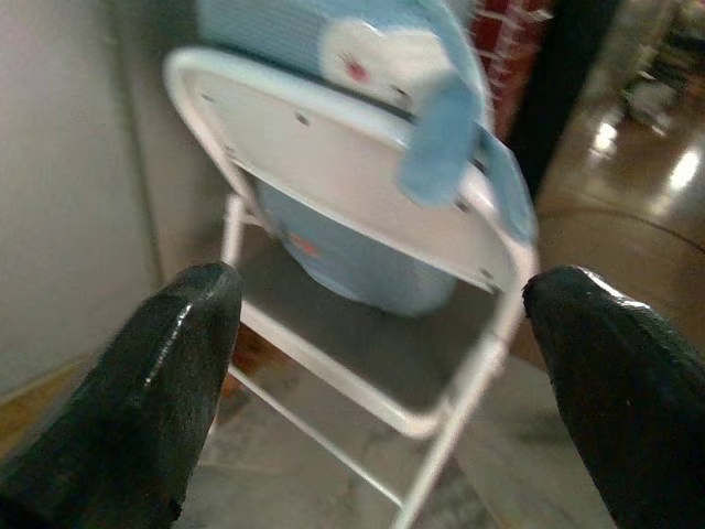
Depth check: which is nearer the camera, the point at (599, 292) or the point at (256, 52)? The point at (599, 292)
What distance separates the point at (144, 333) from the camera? About 6.7 cm
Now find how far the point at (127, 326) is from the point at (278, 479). About 88.9 cm
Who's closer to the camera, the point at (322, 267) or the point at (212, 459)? The point at (322, 267)
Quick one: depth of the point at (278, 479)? About 85.0 cm
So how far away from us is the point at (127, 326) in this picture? About 6.8 cm
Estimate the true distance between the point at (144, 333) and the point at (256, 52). About 33.6 cm
